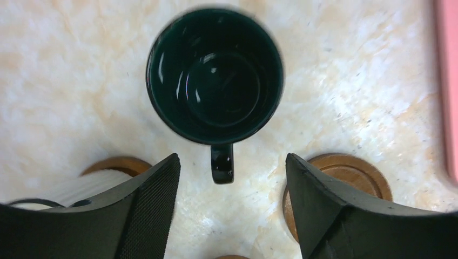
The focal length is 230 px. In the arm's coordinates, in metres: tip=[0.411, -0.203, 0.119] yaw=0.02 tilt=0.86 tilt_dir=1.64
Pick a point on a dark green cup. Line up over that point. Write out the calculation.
Dark green cup: at (215, 67)
Where the gripper would land: (234, 156)
Error right in the image ≈ -0.021 m
Error up in the image ≈ 0.078 m
Image right, in the arm's axes = (cos(yaw), sin(yaw)) = (cos(0.02), sin(0.02)) = (1.000, 0.020)
Image up, in the arm's axes = (-sin(yaw), cos(yaw)) = (-0.020, 1.000)
Move = error right × image right + error up × image up = -0.021 × (1.000, 0.020) + 0.078 × (-0.020, 1.000) = (-0.023, 0.078) m
Target = tip + move = (0.411, -0.203) + (-0.023, 0.078) = (0.388, -0.125) m
Distance to move = √((-0.023)² + 0.078²) = 0.081 m
Lined up already (within 0.02 m)? 0.081 ≥ 0.02, so no
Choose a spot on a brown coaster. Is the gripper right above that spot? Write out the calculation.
Brown coaster: at (344, 167)
Where the gripper would land: (234, 156)
Error right in the image ≈ 0.108 m
Error up in the image ≈ -0.019 m
Image right, in the arm's axes = (cos(yaw), sin(yaw)) = (cos(0.02), sin(0.02)) = (1.000, 0.020)
Image up, in the arm's axes = (-sin(yaw), cos(yaw)) = (-0.020, 1.000)
Move = error right × image right + error up × image up = 0.108 × (1.000, 0.020) + (-0.019) × (-0.020, 1.000) = (0.108, -0.017) m
Target = tip + move = (0.411, -0.203) + (0.108, -0.017) = (0.519, -0.220) m
Distance to move = √(0.108² + (-0.017)²) = 0.109 m
Lined up (within 0.02 m)? 0.109 ≥ 0.02, so no
